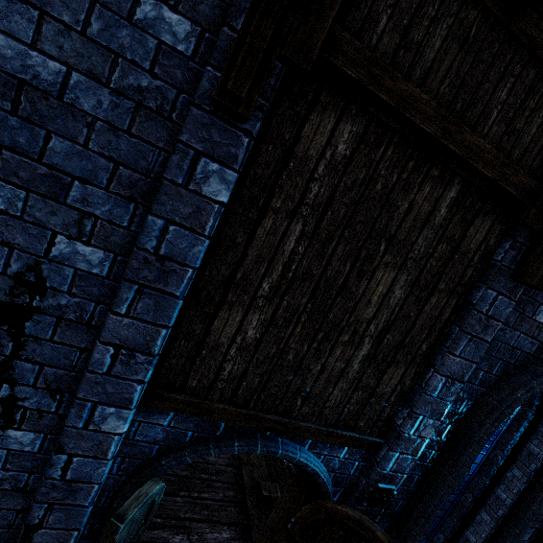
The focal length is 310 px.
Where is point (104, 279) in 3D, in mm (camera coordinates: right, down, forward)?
(-1139, 53, 2121)

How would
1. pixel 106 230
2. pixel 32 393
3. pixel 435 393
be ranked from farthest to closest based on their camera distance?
pixel 435 393 → pixel 32 393 → pixel 106 230

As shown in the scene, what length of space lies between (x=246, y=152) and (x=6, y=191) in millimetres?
1449

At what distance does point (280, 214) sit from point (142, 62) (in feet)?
4.15

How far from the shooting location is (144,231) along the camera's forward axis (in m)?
2.02

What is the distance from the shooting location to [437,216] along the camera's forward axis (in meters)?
2.67

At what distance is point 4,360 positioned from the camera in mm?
2132

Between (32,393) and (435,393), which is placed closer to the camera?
(32,393)

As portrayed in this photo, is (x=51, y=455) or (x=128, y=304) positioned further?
(x=51, y=455)

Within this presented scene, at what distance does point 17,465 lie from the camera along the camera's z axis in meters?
2.38

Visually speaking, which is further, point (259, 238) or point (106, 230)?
point (259, 238)

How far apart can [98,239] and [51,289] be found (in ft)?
1.50

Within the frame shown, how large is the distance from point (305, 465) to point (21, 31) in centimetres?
386

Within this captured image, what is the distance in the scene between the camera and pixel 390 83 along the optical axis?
6.89 ft

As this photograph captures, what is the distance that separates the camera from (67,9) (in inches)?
65.4

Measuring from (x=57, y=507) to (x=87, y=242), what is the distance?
2.15m

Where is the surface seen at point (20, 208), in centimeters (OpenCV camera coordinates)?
(-152, -38, 189)

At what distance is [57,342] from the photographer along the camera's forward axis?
2176mm

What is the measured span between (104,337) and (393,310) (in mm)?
2414

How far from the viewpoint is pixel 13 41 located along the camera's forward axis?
1.65 m

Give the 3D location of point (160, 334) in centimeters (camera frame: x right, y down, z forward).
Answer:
(-80, 45, 226)

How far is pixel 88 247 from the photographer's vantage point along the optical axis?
2.04 metres

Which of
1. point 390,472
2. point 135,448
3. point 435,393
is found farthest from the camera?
point 390,472
